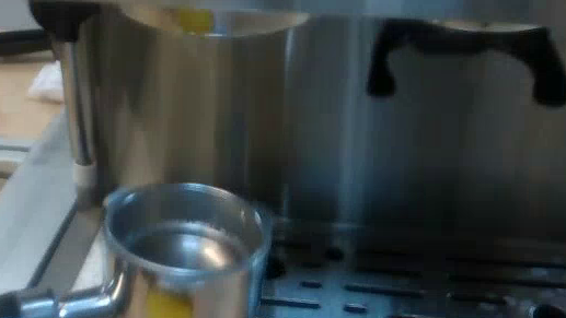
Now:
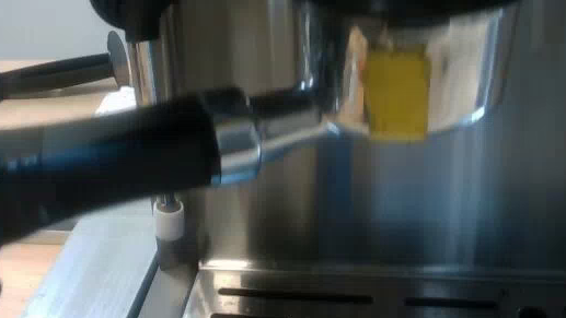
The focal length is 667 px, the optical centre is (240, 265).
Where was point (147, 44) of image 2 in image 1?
[71, 45]
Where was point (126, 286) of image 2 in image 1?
[50, 221]
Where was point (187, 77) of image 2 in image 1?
[100, 69]
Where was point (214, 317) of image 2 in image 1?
hidden
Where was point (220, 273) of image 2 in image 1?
hidden
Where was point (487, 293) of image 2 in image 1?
[307, 238]
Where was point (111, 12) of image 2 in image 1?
[46, 22]
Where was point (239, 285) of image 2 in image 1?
hidden
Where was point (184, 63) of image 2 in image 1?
[98, 60]
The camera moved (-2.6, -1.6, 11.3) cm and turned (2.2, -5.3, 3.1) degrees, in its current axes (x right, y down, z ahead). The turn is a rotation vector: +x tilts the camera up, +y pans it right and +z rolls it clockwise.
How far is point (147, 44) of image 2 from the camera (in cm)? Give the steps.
Match in image 1: (71, 45)
Lens distortion: small
With the camera's turn undone = (71, 45) rotated by (-2.2, 5.3, -3.1) degrees = (126, 84)
Shift in y = 84 - 44 = 40 px
Pixels from centre = 84 - 265 = -181 px
Depth = (focal length × move down - pixels from centre × move ahead) / shift = (667 × (-1.6) - (-181) × 11.3) / 40 = (-1067.2 - (-2045.3)) / 40 = 978.1 / 40 = 24.5 cm
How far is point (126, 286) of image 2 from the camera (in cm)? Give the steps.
Match in image 1: (50, 221)
Lens distortion: small
With the camera's turn undone = (50, 221) rotated by (-2.2, 5.3, -3.1) degrees = (114, 256)
Shift in y = 256 - 286 = -30 px
Pixels from centre = 256 - 265 = -9 px
Depth = (focal length × move down - pixels from centre × move ahead) / shift = (667 × (-1.6) - (-9) × 11.3) / (-30) = (-1067.2 - (-101.7)) / (-30) = -965.5 / (-30) = 32.2 cm
